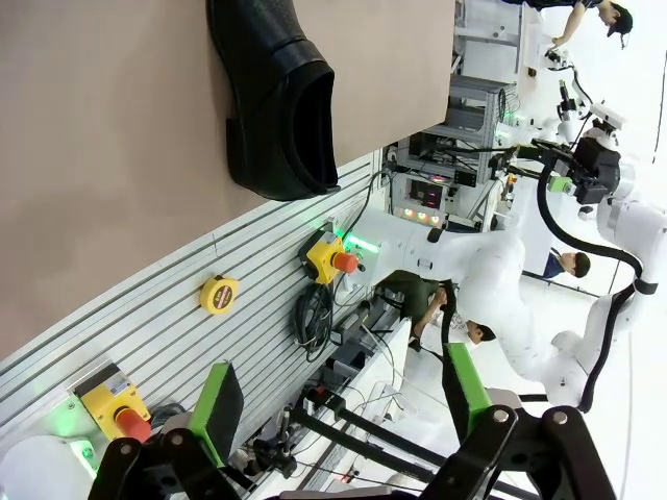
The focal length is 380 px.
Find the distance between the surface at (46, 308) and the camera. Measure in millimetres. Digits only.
227

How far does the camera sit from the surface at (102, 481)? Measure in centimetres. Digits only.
8.1

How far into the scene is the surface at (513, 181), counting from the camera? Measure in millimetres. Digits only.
2456

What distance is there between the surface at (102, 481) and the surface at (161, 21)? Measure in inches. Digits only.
11.7

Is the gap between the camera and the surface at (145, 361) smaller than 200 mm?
No.

